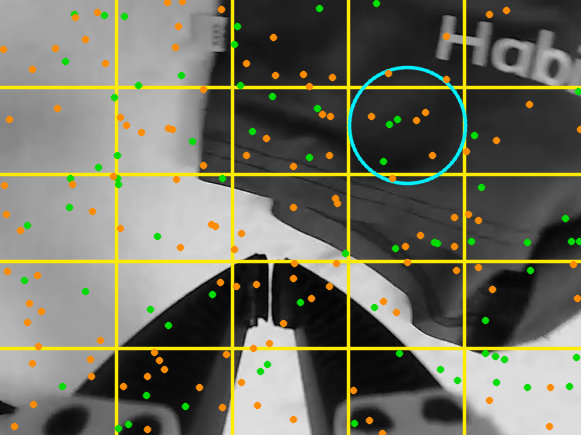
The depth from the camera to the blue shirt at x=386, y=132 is 7 in.
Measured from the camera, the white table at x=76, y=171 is 7 in away.
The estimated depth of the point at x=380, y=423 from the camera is 3 in.
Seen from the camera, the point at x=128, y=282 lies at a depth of 8 in.
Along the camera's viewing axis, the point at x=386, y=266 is 8 in out.
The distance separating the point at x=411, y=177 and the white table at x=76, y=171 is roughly 5 in.
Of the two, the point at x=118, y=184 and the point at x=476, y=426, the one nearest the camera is the point at x=476, y=426.
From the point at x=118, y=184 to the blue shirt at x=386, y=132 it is 5 in.
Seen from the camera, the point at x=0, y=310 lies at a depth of 8 in.
